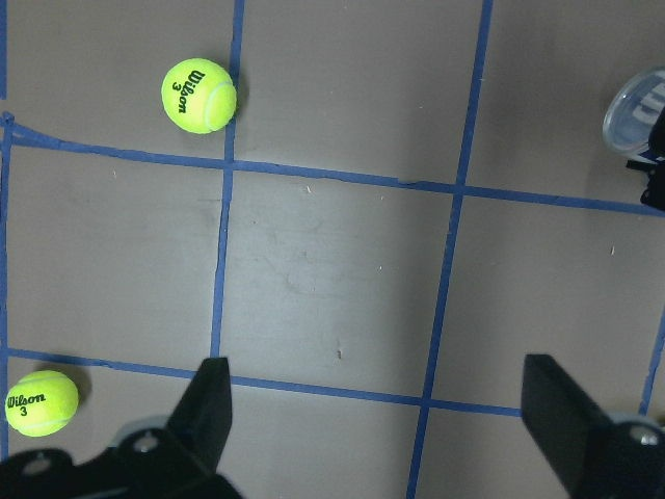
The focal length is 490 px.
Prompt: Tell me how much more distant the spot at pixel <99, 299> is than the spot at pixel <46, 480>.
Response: 44.4 cm

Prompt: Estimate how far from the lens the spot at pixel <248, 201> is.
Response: 50.8 cm

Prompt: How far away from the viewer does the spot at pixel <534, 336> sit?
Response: 52.6 cm

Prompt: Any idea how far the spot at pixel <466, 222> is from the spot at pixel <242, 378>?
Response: 29.8 cm

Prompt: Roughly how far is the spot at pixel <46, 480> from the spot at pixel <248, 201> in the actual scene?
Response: 43.1 cm

